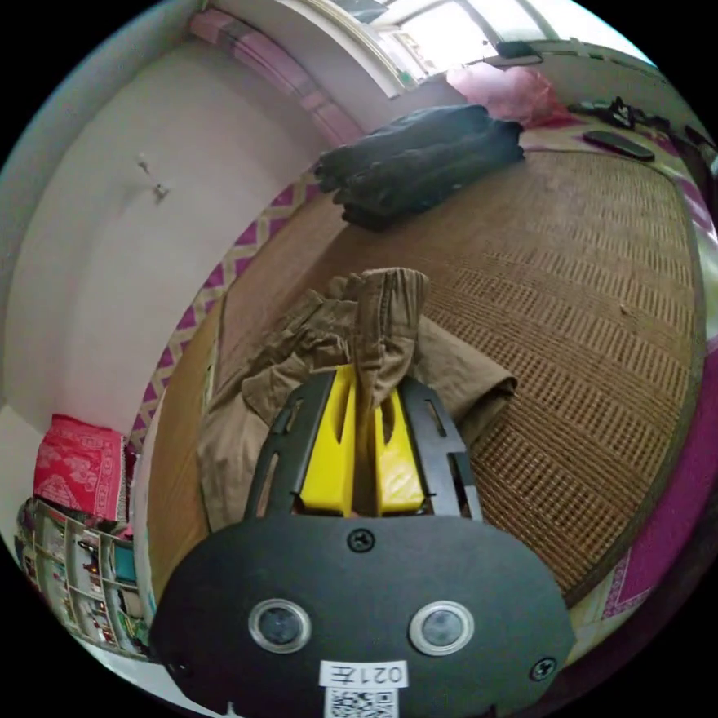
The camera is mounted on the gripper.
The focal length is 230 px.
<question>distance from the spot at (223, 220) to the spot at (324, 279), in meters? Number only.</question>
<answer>1.541</answer>
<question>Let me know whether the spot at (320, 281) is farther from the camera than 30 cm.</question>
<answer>yep</answer>
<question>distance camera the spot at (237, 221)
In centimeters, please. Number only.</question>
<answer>146.0</answer>
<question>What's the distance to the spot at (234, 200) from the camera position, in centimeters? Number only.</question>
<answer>136.5</answer>
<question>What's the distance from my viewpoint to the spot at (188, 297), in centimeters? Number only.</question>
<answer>152.9</answer>
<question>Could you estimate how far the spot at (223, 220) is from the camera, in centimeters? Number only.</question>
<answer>140.4</answer>
